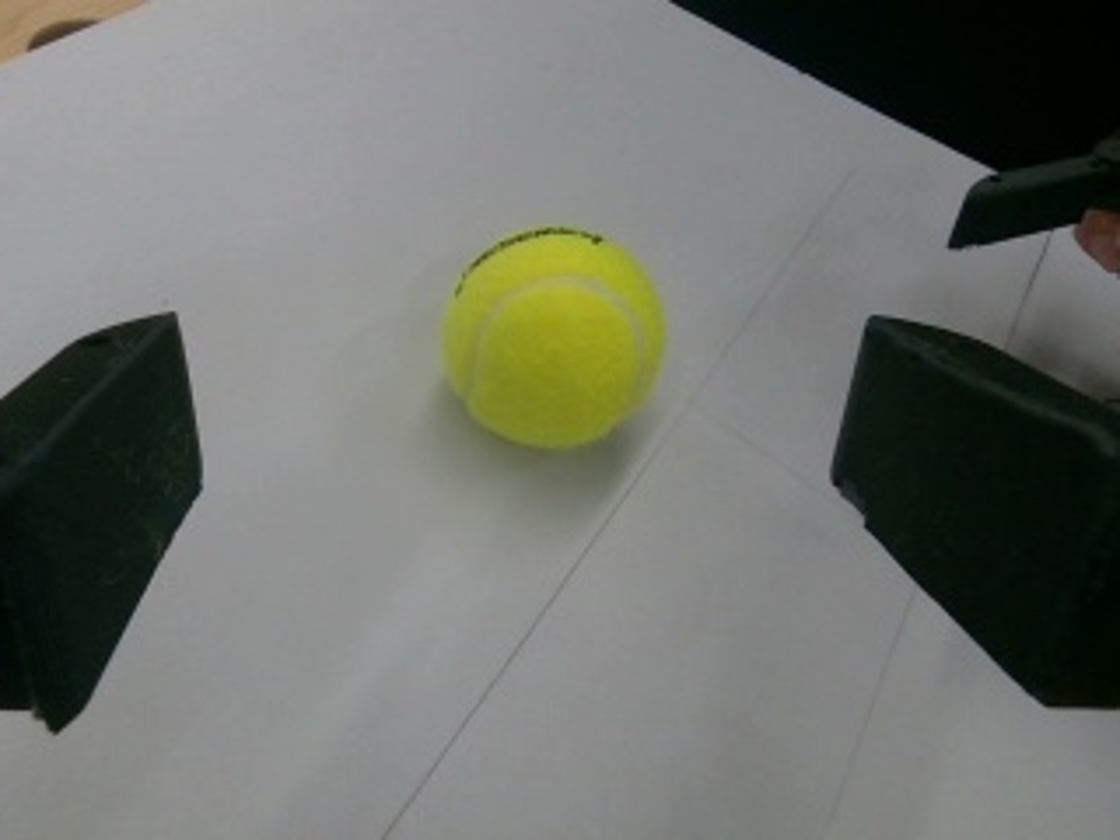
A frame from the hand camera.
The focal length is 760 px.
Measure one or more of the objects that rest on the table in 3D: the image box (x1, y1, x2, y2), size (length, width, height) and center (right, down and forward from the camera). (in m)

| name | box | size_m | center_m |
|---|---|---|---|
| yellow tennis ball | [441, 228, 665, 448] | [0.060, 0.046, 0.065] | [-0.006, -0.016, 0.227] |

